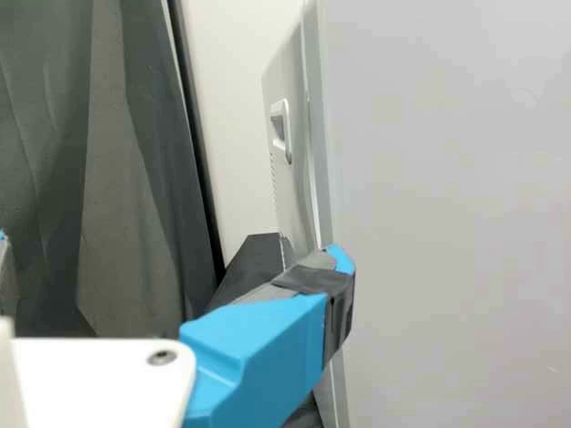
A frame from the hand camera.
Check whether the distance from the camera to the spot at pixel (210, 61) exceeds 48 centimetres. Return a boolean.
True

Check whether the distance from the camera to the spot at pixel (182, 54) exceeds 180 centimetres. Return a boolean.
False

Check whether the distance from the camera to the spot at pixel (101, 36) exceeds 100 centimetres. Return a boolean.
False

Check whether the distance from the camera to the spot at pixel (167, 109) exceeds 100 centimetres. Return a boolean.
False

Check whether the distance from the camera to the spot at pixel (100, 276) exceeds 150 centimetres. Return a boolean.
False

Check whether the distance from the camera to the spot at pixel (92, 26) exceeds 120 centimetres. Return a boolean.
False

